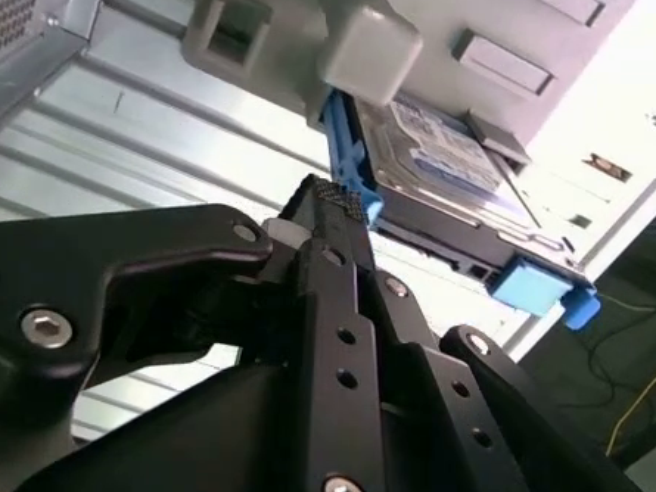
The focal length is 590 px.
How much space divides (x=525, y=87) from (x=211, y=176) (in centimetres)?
20.0

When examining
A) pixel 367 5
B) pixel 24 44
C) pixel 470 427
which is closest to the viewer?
pixel 470 427

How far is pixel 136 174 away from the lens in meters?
0.381

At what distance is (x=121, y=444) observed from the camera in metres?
0.065

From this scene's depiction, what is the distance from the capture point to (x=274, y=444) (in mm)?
76

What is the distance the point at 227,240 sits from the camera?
0.347ft

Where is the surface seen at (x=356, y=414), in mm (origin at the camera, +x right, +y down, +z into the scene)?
(4, 22, 77)

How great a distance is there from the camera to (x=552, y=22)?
0.333 metres

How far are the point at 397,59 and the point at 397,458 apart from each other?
0.499 ft

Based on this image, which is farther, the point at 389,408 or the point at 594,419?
the point at 594,419

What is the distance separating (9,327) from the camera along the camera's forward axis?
65 mm

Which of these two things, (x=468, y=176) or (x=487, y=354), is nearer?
(x=487, y=354)

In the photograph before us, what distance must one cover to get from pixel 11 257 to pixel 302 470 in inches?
1.85

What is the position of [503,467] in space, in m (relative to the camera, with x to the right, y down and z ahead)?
(0.024, 0.030, 0.081)

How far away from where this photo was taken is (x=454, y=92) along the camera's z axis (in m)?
0.352

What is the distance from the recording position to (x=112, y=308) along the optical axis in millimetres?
88

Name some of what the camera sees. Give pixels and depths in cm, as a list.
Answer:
- disk (451,164): 27.5 cm

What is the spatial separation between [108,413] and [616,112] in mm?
458
